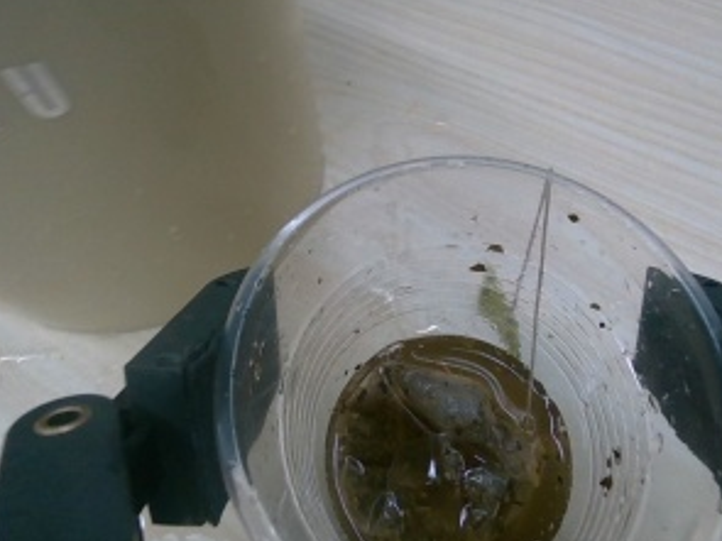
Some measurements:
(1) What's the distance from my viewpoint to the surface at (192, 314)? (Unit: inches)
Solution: 3.3in from the camera.
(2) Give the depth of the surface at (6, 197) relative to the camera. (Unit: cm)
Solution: Its depth is about 11.9cm.
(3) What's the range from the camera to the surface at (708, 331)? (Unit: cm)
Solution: Maybe 7.0cm.
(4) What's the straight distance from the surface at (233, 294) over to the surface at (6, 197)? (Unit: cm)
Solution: That's roughly 6.6cm.
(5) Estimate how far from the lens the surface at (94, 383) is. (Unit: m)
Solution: It's roughly 0.175m from the lens.
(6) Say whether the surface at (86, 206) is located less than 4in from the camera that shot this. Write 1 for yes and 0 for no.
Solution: 0
